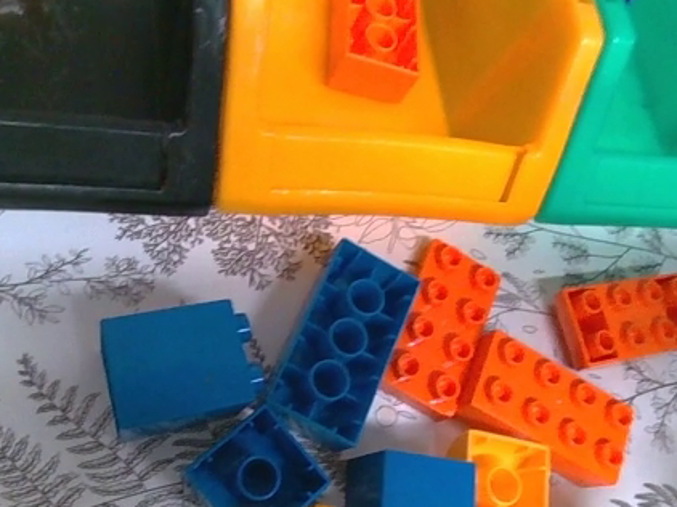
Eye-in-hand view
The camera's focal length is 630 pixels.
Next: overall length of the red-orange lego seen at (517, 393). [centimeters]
about 6.5 cm
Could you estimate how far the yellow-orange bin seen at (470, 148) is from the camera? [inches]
about 8.4 in
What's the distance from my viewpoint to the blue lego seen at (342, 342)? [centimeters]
about 21.1 cm
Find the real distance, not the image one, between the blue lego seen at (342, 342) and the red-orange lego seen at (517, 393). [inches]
about 2.6 in
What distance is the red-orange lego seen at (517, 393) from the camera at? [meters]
about 0.221 m
